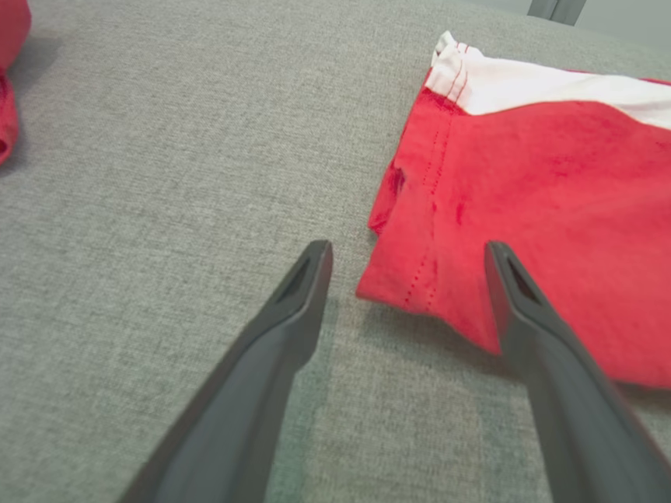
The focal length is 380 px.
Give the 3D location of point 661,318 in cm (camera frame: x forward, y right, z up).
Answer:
(10.3, 10.1, -2.1)

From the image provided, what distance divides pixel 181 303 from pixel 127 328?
0.015 metres

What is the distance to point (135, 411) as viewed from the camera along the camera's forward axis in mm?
109

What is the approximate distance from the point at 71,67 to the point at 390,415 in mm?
209

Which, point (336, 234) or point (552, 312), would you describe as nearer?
point (552, 312)

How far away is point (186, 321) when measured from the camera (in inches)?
4.74

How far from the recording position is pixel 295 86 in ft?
0.595

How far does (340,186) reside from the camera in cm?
14.7

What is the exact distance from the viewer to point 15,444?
10.6 cm

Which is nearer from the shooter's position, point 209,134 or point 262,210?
point 262,210

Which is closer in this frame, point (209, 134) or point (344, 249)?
point (344, 249)

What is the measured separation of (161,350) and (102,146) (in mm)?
90

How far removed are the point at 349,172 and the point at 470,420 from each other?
0.319ft

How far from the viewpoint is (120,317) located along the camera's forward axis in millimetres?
122

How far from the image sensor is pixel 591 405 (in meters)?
0.057

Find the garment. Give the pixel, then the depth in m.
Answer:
(638, 221), 0.123 m

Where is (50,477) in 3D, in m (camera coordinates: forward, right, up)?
(0.102, -0.069, -0.055)

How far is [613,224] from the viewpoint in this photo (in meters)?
0.123
